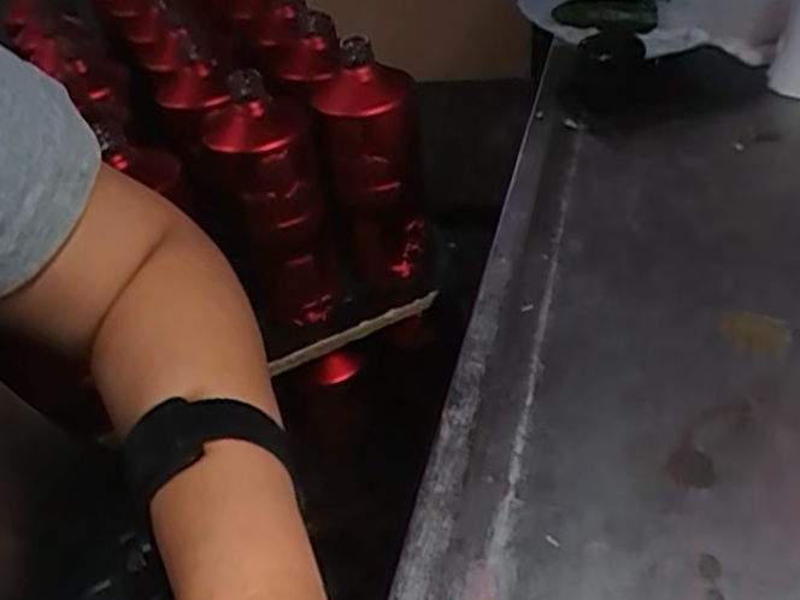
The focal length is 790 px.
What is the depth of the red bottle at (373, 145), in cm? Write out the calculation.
Edges: (353, 35), (395, 287)
True size ≈ 22.1 cm
Apparent size = √((395 - 353)² + (287 - 35)²) = 255 px
Depth = focal length · true size / apparent size = 790 · 22.1 / 255 = 68.5 cm
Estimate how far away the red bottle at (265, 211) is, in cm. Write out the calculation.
Edges: (229, 76), (330, 312)
True size ≈ 21.3 cm
Apparent size = √((330 - 229)² + (312 - 76)²) = 257 px
Depth = focal length · true size / apparent size = 790 · 21.3 / 257 = 65.5 cm
